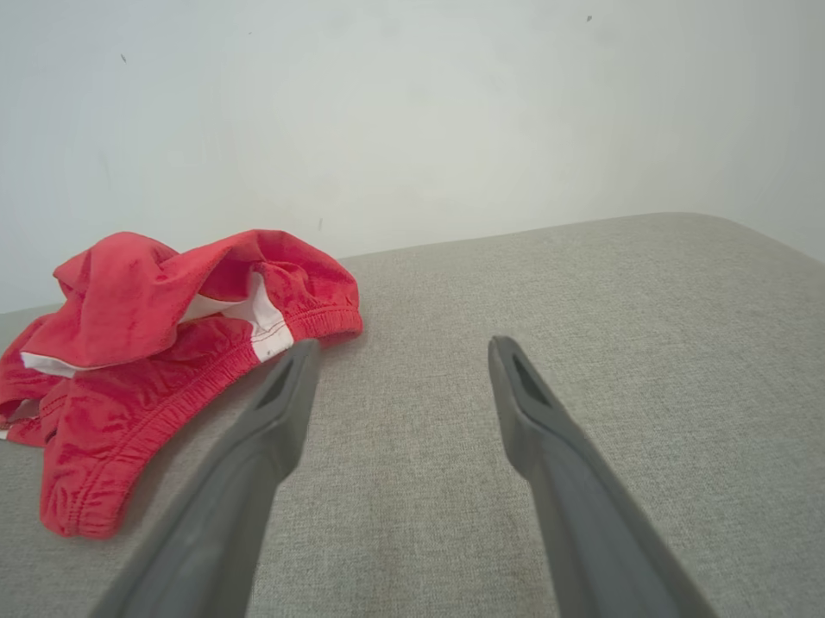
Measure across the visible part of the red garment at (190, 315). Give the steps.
Physical span ≈ 21.4 cm
Edge pixels: (31, 445), (288, 235)
Apparent span = √((288 - 31)² + (445 - 235)²) = 332 px
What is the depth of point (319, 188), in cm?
62.3
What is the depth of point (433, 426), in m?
0.237
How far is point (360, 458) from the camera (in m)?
0.225
